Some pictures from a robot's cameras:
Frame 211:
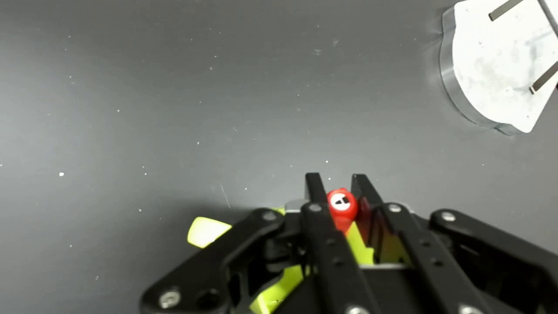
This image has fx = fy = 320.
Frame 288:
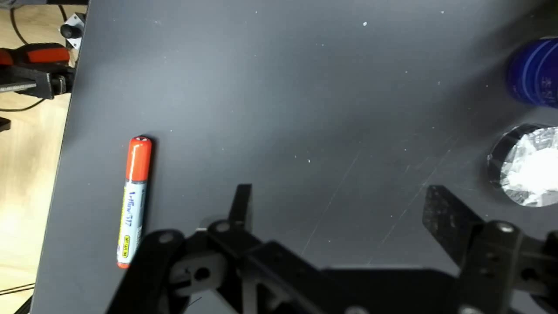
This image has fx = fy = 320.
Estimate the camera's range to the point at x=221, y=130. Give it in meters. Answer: 0.284 metres
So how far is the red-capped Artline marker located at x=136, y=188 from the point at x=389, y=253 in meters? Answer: 0.249 metres
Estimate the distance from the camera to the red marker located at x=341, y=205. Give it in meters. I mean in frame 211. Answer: 0.153 metres
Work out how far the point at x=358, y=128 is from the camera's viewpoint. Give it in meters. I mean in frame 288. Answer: 0.281 metres
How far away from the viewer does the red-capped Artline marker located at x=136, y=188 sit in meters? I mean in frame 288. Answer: 0.289 metres
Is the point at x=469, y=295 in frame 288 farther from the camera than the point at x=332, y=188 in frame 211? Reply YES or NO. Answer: NO
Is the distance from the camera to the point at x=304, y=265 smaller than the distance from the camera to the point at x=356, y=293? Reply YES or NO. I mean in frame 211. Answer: NO
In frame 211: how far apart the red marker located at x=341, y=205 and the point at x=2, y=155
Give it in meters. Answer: 0.235 metres
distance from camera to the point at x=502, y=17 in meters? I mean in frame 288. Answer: 0.253 metres
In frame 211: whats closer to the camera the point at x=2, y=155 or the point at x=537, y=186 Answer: the point at x=2, y=155
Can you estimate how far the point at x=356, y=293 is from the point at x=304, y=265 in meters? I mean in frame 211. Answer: 0.045 metres
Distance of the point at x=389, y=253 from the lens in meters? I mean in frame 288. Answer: 0.317 metres
